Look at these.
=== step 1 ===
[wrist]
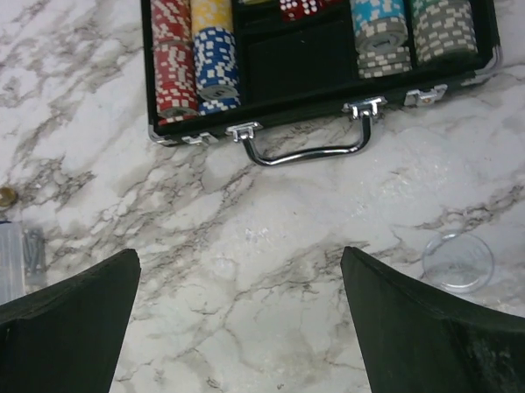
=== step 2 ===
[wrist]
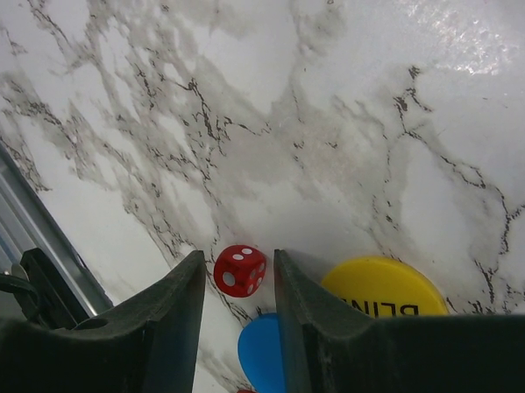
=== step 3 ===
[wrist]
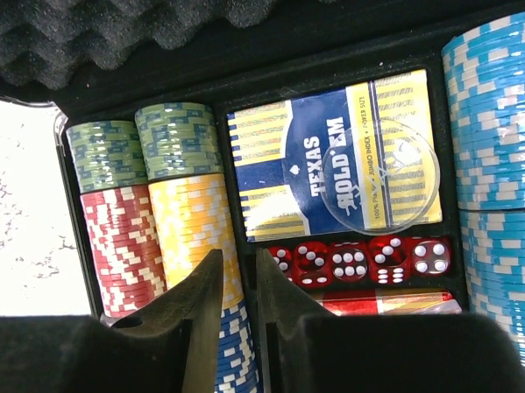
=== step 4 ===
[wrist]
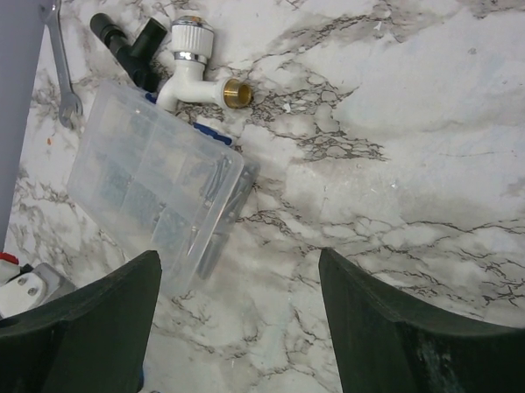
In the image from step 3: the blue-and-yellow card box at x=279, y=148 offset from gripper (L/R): 0.019 m to the right
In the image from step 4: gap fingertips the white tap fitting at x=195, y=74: 0.226 m
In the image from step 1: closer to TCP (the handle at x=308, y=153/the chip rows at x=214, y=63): The handle
